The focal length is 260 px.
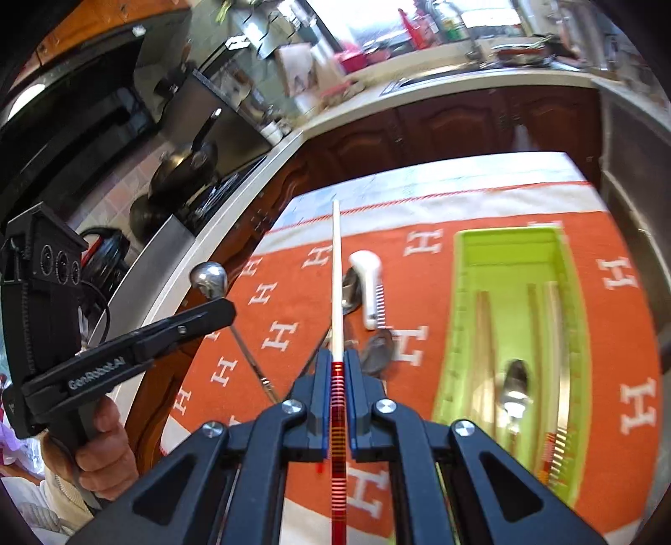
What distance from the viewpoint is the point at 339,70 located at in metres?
0.970

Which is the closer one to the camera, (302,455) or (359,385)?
(302,455)

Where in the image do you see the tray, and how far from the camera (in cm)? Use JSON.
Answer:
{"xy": [461, 294], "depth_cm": 21.6}

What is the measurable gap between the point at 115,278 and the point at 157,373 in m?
0.276

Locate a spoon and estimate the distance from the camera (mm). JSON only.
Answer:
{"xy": [515, 388], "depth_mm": 160}

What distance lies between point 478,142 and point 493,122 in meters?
0.094

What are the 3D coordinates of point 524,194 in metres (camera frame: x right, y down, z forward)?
(0.279, -0.141, 0.288)

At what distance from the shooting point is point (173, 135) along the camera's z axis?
0.808 meters

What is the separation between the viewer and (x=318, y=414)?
7.7cm

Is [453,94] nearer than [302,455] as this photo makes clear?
No

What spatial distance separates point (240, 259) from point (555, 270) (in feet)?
2.102

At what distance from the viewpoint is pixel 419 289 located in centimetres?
28.7

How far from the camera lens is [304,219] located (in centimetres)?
54.3

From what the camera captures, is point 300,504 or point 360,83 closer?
point 300,504

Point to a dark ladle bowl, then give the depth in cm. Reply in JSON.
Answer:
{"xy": [378, 352], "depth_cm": 24.1}

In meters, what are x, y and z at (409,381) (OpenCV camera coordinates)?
(0.069, 0.088, 0.226)

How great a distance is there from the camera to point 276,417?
0.073m

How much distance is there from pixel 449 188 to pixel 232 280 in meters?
0.524

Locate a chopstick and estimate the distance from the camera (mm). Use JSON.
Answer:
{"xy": [336, 268], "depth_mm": 157}

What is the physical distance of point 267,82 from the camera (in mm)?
798

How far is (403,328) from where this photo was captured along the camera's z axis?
0.266 m
